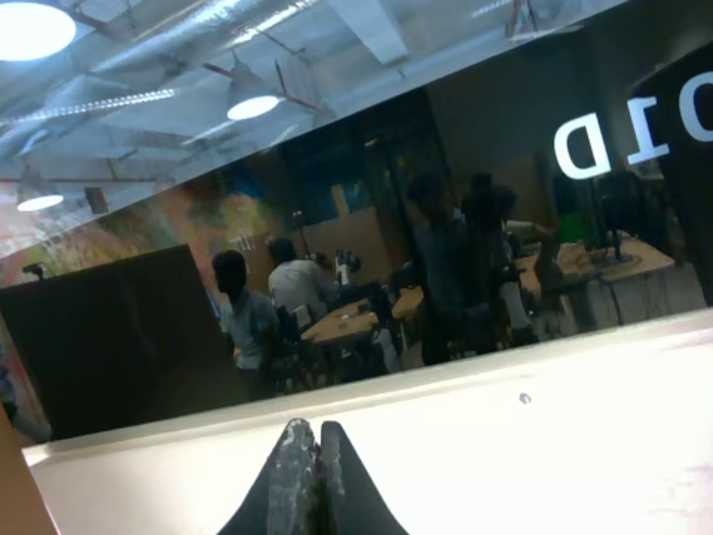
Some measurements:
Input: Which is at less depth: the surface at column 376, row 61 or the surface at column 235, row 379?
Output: the surface at column 376, row 61
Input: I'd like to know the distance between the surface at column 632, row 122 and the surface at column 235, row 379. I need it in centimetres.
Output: 80.3 centimetres
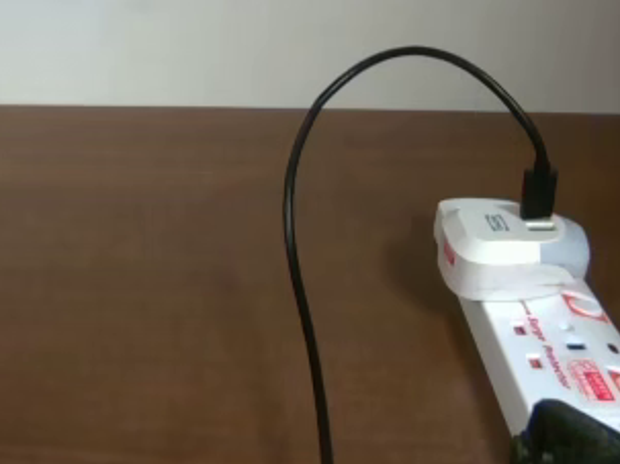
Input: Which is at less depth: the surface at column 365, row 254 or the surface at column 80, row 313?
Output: the surface at column 80, row 313
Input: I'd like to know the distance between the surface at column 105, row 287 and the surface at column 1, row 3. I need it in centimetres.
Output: 31.9 centimetres
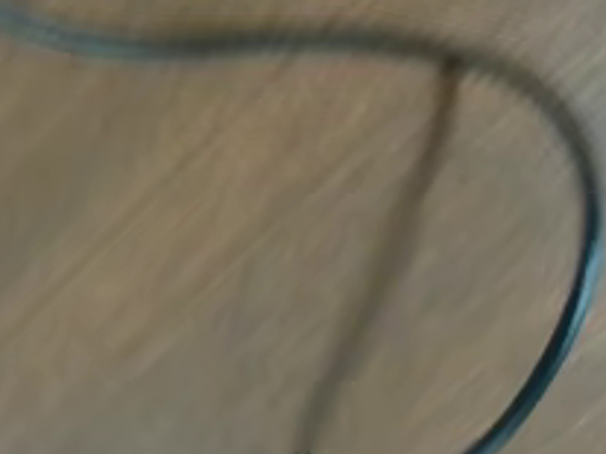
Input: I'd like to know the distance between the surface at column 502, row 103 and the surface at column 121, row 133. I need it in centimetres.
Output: 10.1 centimetres
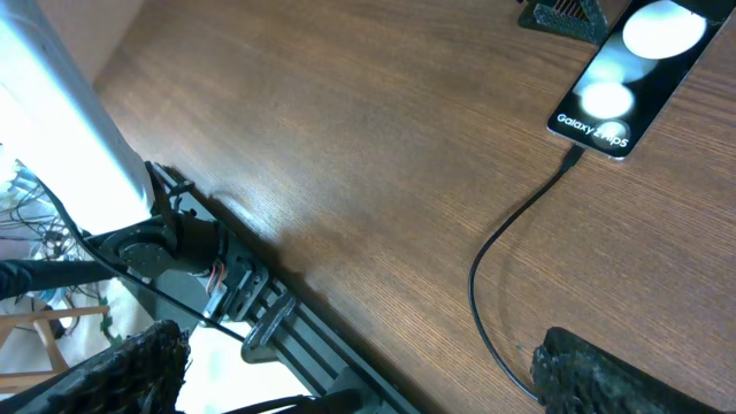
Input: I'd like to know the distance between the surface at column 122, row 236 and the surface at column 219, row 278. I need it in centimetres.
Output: 12.3 centimetres
